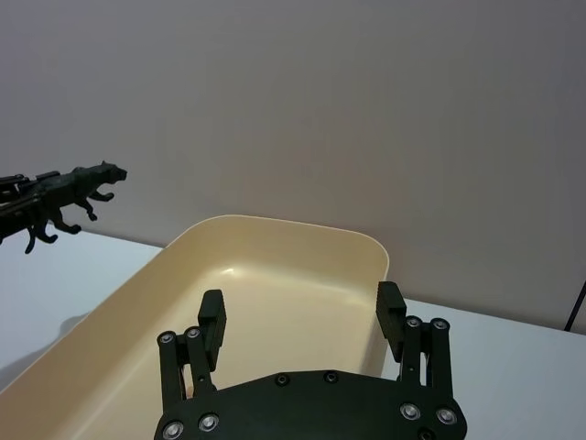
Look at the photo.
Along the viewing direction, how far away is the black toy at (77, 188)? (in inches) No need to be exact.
13 inches

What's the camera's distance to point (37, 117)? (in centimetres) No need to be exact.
51 centimetres

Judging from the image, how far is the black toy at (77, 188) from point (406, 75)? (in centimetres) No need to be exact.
31 centimetres

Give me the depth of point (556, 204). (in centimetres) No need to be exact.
32 centimetres

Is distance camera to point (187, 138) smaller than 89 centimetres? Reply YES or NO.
YES

